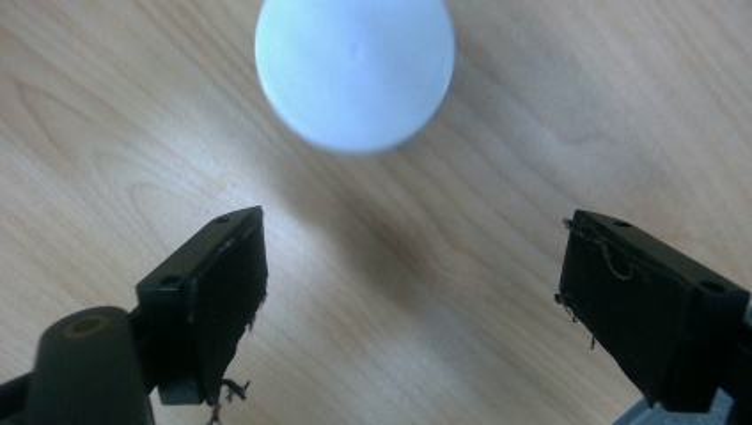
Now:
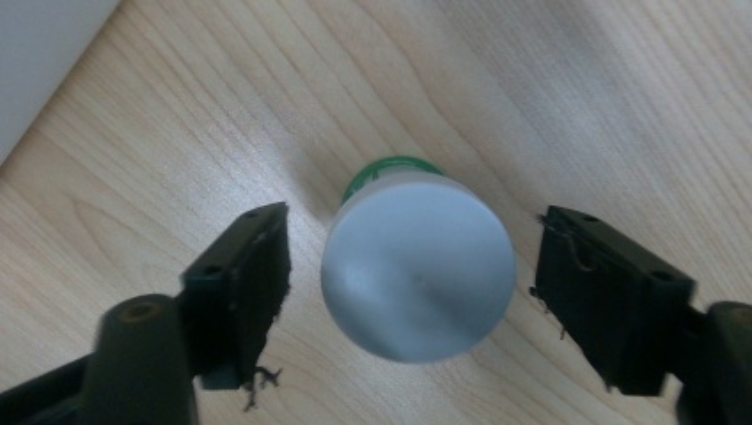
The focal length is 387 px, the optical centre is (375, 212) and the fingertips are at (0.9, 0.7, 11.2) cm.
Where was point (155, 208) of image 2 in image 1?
[107, 90]
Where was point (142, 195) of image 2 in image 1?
[93, 76]
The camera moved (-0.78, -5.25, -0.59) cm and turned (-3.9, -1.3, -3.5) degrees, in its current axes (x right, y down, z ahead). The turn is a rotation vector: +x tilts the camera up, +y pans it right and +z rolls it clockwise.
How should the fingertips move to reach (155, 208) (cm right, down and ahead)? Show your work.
Same point in image 1: (107, 90)
Lens distortion: small
Without the rotation = (107, 90) rotated by (3.9, 1.3, 3.5) degrees = (122, 46)
Disparity in y = 46 - 208 = -162 px
Pixels from centre = 46 - 212 = -166 px
Depth = (focal length · move down - pixels from centre · move ahead) / disparity = (387 · (-5.25) - (-166) · (-0.59)) / (-162) = (-2031.75 - 97.94) / (-162) = -2129.69 / (-162) = 13.1 cm
Right of the camera = (x - centre x) · depth / focal length = (155 - 375) · 13.1 / 387 = -7.4 cm
Down from the camera = (y - centre y) · depth / focal length = (208 - 212) · 13.1 / 387 = -0.1 cm
Offset = (right, down, depth) - fingertips = (-7.4, -0.1, 13.1) - (0.9, 0.7, 11.2) = (-8.3, -0.8, 1.9) cm
Is that point where the fingertips would close? no
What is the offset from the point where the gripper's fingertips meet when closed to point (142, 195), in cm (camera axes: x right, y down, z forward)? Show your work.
Same point in image 1: (93, 76)
Lens distortion: small
Without the rotation = (93, 76) rotated by (3.9, 1.3, 3.5) degrees = (108, 31)
Disparity in y = 31 - 195 = -164 px
Pixels from centre = 31 - 212 = -181 px
Depth = (focal length · move down - pixels from centre · move ahead) / disparity = (387 · (-5.25) - (-181) · (-0.59)) / (-164) = (-2031.75 - 106.79) / (-164) = -2138.54 / (-164) = 13.0 cm
Right of the camera = (x - centre x) · depth / focal length = (142 - 375) · 13.0 / 387 = -7.8 cm
Down from the camera = (y - centre y) · depth / focal length = (195 - 212) · 13.0 / 387 = -0.6 cm
Offset = (right, down, depth) - fingertips = (-7.8, -0.6, 13.0) - (0.9, 0.7, 11.2) = (-8.7, -1.3, 1.8) cm
Is that point where the fingertips would close? no
